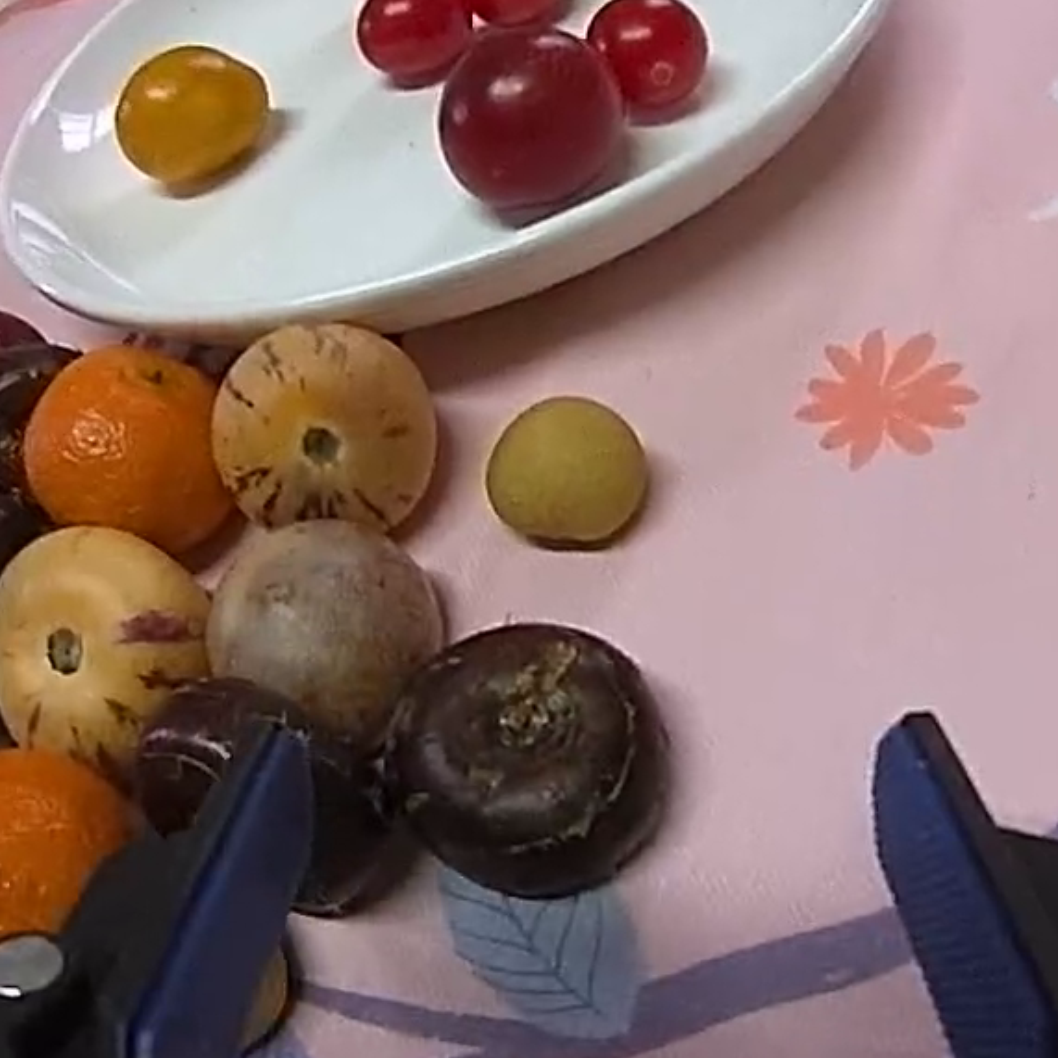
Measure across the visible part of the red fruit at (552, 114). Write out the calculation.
Physical size ≈ 3.9 cm
Edge pixels: (440, 133), (620, 103)
Size in pixels = √((620 − 440)² + (133 − 103)²) = 182 px
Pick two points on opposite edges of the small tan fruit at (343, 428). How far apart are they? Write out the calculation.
Physical size ≈ 4.1 cm
Edge pixels: (212, 428), (436, 428)
Size in pixels = 436 − 212 = 224 px
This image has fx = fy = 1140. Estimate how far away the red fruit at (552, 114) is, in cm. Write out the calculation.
Depth = focal length × physical size ÷ size in pixels = 1140 × 3.9 ÷ 182 = 24.4 cm
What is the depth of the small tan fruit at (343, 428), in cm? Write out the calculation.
Depth = focal length × physical size ÷ size in pixels = 1140 × 4.1 ÷ 224 = 20.9 cm
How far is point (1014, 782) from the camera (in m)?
0.159
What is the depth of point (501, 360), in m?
0.239
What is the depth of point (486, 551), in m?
0.210
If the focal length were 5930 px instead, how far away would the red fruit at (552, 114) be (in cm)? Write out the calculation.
Depth = focal length × physical size ÷ size in pixels = 5930 × 3.9 ÷ 182 = 127.1 cm
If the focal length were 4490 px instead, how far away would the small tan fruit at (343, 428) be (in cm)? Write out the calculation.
Depth = focal length × physical size ÷ size in pixels = 4490 × 4.1 ÷ 224 = 82.2 cm
